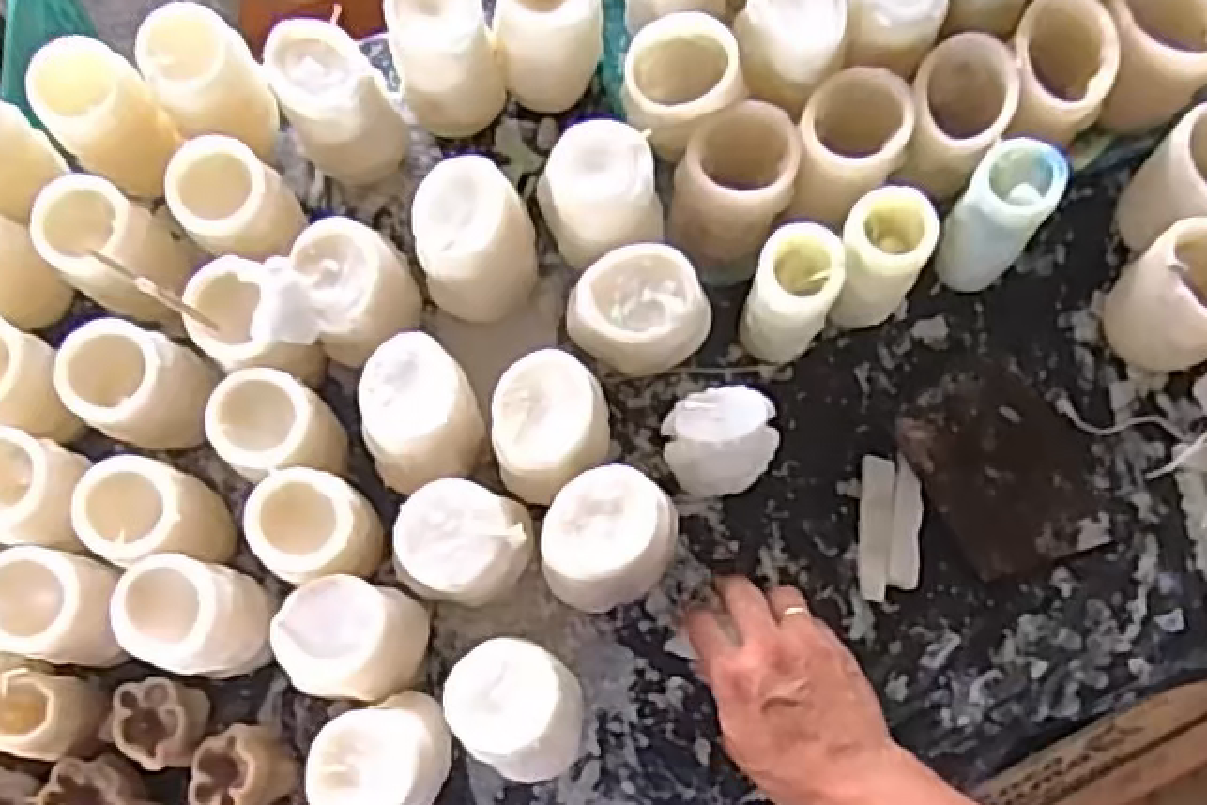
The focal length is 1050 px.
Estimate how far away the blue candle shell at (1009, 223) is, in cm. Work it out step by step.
Edges: (1046, 142), (952, 288)
Actual span ≈ 10.6 cm
Apparent span = √((1046 − 952)² + (288 − 142)²) = 174 px
Depth = focal length × actual span / apparent span = 1050 × 10.6 / 174 = 64.0 cm
